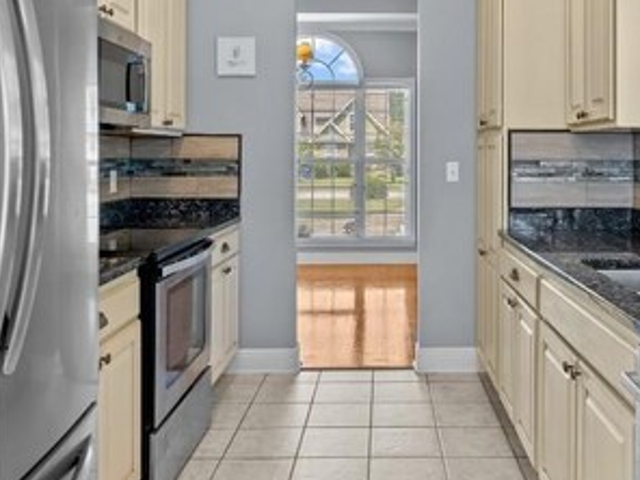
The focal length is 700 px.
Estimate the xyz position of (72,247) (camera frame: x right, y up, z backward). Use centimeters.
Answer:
(-47, -1, -142)

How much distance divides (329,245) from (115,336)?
5.58 metres

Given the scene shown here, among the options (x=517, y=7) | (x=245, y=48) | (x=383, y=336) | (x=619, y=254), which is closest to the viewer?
(x=619, y=254)

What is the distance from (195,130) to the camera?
13.6ft

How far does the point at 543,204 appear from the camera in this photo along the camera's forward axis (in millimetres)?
3344

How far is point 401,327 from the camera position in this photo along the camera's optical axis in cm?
515

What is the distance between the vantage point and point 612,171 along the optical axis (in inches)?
130

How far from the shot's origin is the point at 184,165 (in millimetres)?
4142

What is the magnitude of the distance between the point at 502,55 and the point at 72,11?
7.62 ft

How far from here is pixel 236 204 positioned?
4.16 metres

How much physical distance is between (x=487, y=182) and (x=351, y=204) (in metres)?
4.38

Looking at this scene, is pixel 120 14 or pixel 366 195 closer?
pixel 120 14

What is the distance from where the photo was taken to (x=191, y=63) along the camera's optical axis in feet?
13.4

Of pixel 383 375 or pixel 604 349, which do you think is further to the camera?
pixel 383 375

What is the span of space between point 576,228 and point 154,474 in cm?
213

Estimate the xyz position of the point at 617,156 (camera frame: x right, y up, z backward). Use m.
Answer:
(1.48, 0.41, -3.29)

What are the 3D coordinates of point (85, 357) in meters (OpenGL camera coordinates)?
(-0.47, -0.23, -1.52)

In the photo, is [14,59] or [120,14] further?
[120,14]

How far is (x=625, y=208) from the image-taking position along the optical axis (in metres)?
3.30

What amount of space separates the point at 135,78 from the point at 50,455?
1869 millimetres

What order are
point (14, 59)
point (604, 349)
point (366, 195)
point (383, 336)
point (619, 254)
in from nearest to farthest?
point (14, 59) → point (604, 349) → point (619, 254) → point (383, 336) → point (366, 195)

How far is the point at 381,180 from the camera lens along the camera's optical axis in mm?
7895

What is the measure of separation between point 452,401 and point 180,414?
1.43m
